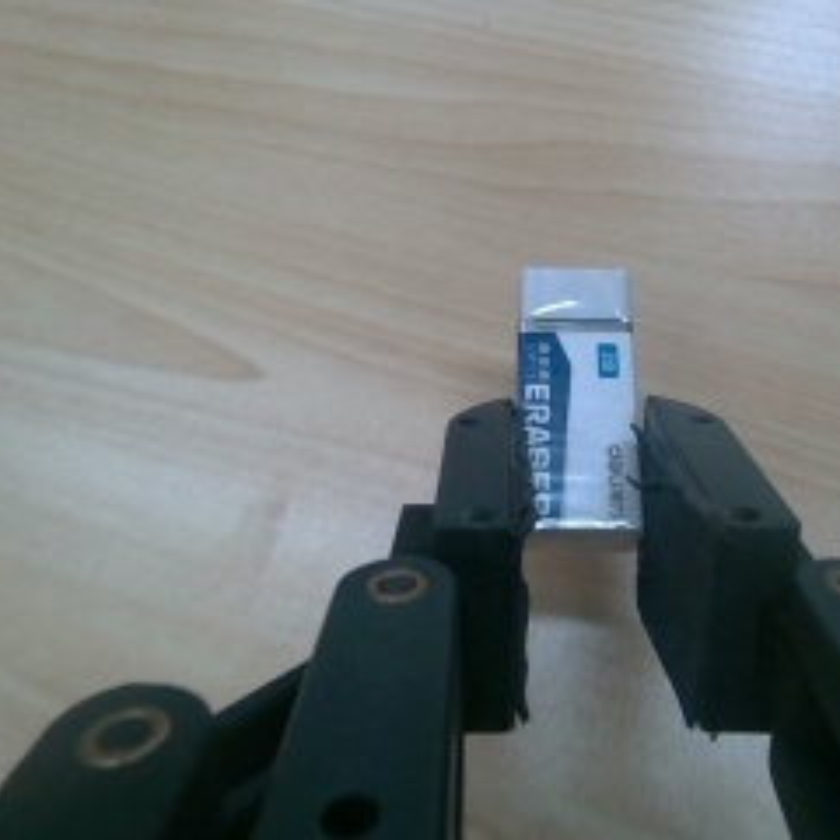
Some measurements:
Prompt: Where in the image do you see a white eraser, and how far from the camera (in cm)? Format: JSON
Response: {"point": [572, 351], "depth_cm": 10}

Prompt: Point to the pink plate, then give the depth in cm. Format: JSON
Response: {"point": null, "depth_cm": null}

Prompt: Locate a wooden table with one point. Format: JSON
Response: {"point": [127, 264]}

